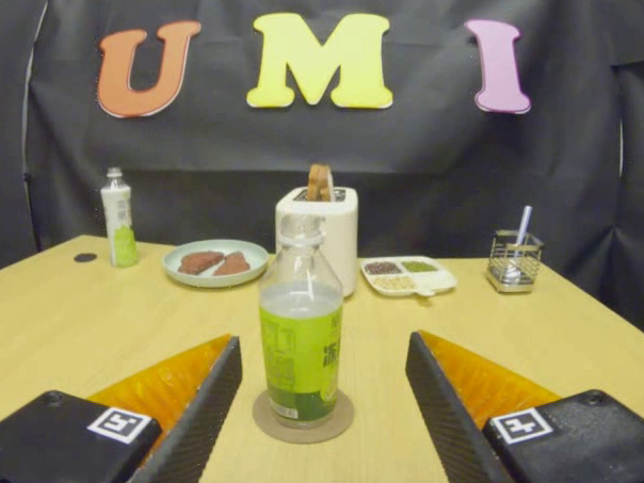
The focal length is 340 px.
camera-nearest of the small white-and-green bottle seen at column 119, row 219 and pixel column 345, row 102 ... The small white-and-green bottle seen at column 119, row 219
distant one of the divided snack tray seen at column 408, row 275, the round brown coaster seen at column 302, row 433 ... The divided snack tray
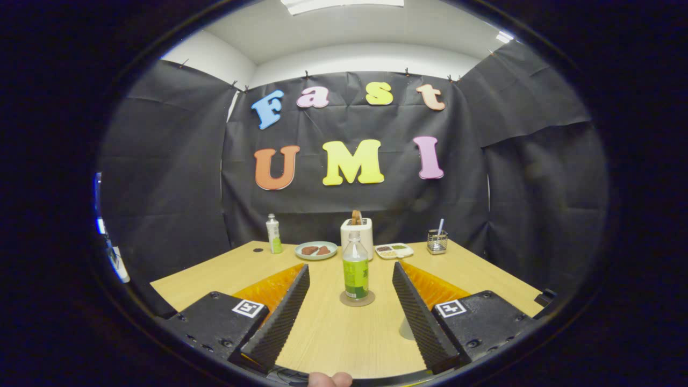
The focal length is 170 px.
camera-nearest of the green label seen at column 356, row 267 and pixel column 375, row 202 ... The green label seen at column 356, row 267
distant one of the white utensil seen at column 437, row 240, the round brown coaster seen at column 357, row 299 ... The white utensil
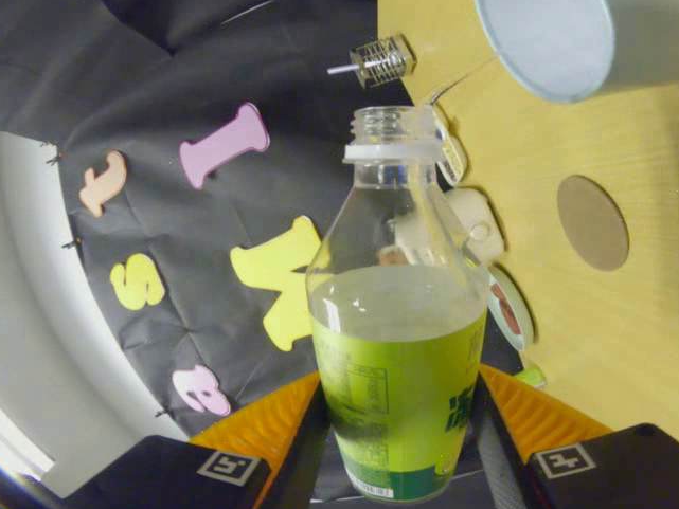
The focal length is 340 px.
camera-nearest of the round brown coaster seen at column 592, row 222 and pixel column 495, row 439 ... Pixel column 495, row 439
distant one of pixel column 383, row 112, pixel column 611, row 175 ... Pixel column 611, row 175
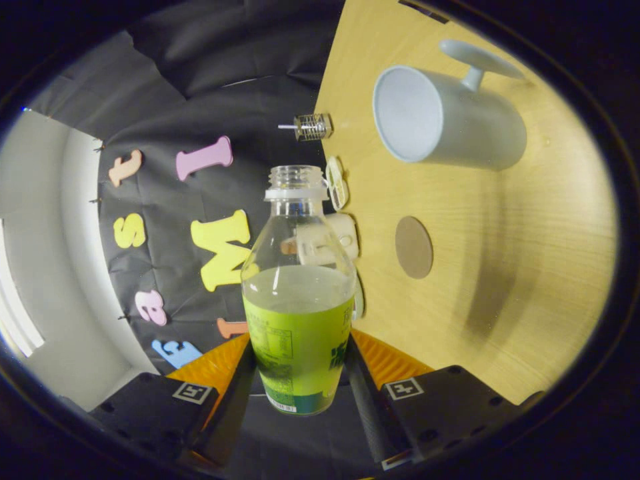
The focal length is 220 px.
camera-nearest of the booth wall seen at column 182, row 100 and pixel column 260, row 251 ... Pixel column 260, row 251
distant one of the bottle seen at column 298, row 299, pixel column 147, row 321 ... Pixel column 147, row 321
